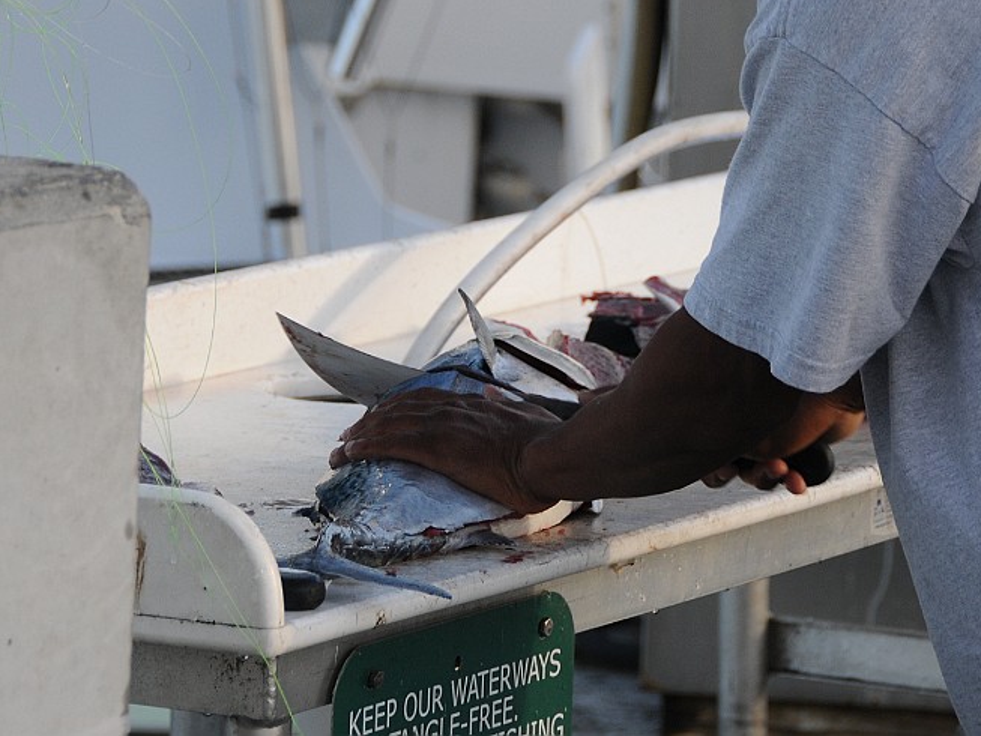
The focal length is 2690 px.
Q1. Tell me the distance from the viewpoint to the fish on table @ (x=415, y=493). I need it in cm. A rough figure will do. Don't use digits.
A1. one hundred ninety-five centimetres

